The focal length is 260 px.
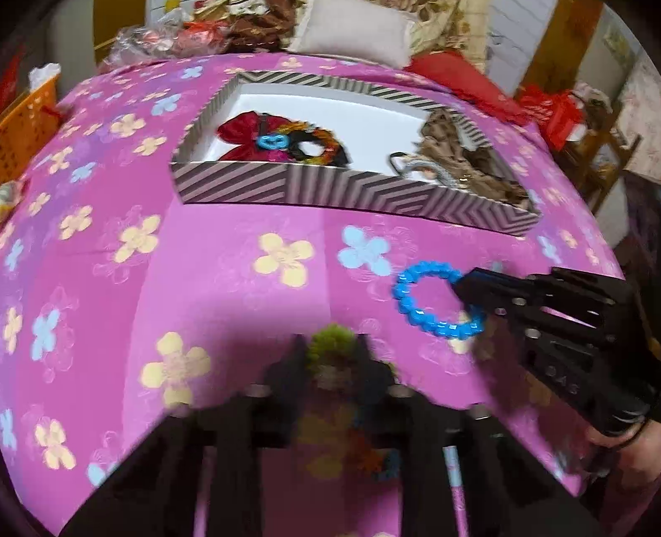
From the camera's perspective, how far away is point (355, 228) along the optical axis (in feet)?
0.584

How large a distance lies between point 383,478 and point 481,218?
8.20 inches

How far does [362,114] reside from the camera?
11.22 inches

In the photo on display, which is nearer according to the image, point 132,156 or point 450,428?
point 450,428

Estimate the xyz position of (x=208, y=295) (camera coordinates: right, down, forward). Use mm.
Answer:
(-68, 15, 132)

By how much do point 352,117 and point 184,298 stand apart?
0.270 metres

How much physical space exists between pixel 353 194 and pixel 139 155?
219 millimetres

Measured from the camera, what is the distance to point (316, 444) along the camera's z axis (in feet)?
0.336

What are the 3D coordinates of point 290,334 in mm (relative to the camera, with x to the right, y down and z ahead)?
(-21, 34, 130)

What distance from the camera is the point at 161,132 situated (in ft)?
0.698

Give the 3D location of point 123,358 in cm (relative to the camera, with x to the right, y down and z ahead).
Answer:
(-11.4, 4.8, 10.1)

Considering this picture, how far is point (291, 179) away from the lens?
15.5 cm

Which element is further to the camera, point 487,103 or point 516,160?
point 487,103

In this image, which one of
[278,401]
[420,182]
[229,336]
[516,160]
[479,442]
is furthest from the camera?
[516,160]

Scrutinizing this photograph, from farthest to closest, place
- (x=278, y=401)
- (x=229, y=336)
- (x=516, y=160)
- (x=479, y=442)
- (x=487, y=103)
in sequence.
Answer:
(x=487, y=103), (x=516, y=160), (x=229, y=336), (x=278, y=401), (x=479, y=442)

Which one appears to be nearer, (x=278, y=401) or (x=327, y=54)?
(x=278, y=401)

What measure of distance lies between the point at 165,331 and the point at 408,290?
0.474ft

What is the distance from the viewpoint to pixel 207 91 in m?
0.280

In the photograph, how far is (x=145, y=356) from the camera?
0.106 m

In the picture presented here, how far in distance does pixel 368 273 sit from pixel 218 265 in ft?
0.302

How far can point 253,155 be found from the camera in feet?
0.586

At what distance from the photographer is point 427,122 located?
231 millimetres

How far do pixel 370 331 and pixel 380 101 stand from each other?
318 millimetres
